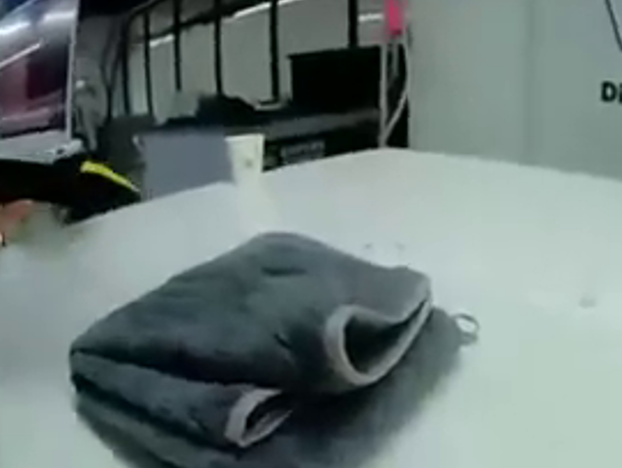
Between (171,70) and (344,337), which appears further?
(171,70)

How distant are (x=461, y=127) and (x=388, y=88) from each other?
495 mm

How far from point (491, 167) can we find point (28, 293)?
2.806 ft

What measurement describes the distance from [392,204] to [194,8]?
5.205m

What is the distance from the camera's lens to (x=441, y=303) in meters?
0.376

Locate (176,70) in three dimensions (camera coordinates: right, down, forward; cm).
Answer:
(-166.6, -197.0, 550.4)

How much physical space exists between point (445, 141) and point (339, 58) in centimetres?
136.9

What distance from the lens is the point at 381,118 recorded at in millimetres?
2872

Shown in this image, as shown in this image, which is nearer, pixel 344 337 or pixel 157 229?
pixel 344 337

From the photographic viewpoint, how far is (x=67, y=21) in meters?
0.567

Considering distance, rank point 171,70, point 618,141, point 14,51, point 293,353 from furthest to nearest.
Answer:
1. point 171,70
2. point 618,141
3. point 14,51
4. point 293,353

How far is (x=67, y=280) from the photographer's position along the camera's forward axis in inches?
19.46

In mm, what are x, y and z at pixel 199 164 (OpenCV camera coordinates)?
(-550, -340, 2330)

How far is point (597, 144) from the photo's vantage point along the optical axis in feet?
7.280

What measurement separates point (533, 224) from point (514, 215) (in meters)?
0.049

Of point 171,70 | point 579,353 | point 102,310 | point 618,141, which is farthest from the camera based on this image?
point 171,70

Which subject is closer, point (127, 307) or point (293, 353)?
point (293, 353)

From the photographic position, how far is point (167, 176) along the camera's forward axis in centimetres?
255.3

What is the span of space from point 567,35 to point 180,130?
209.1 cm

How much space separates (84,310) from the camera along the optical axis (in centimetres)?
41.6

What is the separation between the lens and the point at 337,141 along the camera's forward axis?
2762mm

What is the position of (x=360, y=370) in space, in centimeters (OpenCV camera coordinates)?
(2.1, 5.9, 20.6)

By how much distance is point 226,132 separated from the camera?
223.9 centimetres
